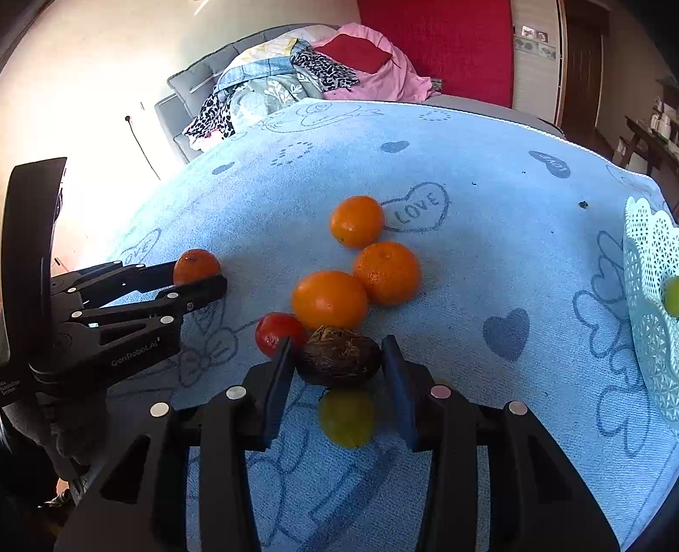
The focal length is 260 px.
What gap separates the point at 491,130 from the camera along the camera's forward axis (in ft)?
1.027

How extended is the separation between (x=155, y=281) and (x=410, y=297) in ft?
0.594

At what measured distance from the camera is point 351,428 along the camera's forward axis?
0.096 metres

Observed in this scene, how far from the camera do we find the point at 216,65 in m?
1.155

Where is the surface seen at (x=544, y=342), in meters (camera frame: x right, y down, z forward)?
(0.123, 0.040, 0.120)

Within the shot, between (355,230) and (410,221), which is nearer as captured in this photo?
(355,230)

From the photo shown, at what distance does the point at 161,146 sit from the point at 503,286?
1944mm

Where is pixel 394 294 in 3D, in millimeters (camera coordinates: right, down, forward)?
(30, 10, 139)

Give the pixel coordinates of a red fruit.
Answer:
[277,333]

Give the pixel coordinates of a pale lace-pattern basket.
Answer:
(652,296)

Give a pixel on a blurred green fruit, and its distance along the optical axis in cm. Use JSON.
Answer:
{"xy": [346, 418], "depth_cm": 9.8}

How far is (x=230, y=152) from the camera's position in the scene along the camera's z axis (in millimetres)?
361

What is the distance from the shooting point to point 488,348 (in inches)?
5.03

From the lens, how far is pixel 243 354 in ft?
0.494

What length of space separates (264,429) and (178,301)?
10.1 centimetres

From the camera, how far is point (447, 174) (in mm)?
238

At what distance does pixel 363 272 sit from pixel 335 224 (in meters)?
0.053

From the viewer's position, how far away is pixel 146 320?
0.102m

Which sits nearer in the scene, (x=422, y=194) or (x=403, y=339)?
(x=403, y=339)

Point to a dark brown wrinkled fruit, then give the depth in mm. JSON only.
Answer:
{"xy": [339, 354], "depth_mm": 109}
